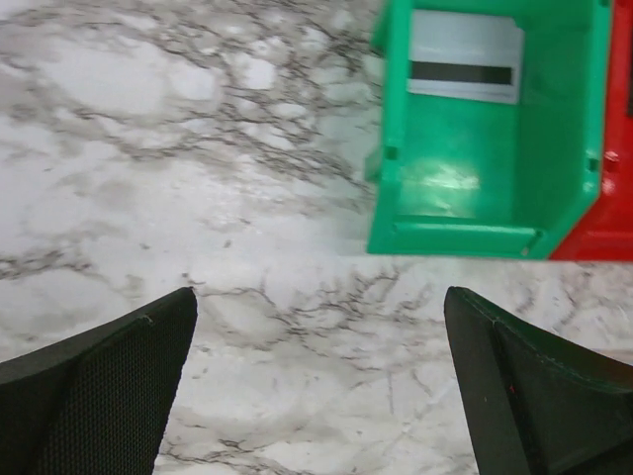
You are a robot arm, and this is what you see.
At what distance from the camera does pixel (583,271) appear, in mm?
The camera is 306 mm from pixel (583,271).
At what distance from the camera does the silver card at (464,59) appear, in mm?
The camera is 293 mm from the silver card at (464,59).
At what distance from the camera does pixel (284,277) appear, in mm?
The camera is 300 mm from pixel (284,277).
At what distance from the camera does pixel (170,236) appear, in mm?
The camera is 297 mm from pixel (170,236).
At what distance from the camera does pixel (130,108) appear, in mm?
The camera is 294 mm from pixel (130,108).
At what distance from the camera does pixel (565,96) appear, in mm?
The camera is 245 mm from pixel (565,96).
